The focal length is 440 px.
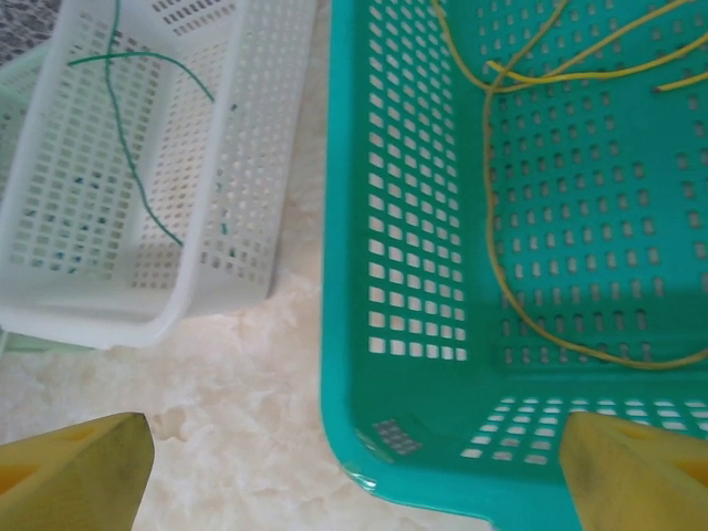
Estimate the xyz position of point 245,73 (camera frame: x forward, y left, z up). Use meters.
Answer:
(0.258, 0.065, 0.117)

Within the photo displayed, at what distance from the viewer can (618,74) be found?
23.2cm

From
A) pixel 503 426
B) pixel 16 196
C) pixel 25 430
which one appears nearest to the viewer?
pixel 503 426

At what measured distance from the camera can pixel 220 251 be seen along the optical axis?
25.1cm

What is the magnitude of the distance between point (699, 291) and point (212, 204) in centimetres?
24.2

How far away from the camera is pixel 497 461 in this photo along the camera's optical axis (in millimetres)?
140

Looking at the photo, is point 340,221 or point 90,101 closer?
point 340,221

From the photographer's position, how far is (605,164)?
228mm

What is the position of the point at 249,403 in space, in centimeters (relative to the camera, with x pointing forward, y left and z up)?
(31.7, 7.7, -9.7)

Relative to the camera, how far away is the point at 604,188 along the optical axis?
225 mm

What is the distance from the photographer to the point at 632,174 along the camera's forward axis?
0.22 m

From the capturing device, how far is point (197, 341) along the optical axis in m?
0.36

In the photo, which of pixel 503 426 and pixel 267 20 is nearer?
pixel 503 426

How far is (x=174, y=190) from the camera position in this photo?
41.2cm

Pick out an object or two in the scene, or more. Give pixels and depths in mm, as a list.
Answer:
- teal basket (365, 333): 173 mm
- white basket (112, 321): 251 mm

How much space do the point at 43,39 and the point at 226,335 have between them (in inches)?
20.88

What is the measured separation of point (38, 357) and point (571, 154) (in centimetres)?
56.2

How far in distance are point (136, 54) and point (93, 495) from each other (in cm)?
44.5
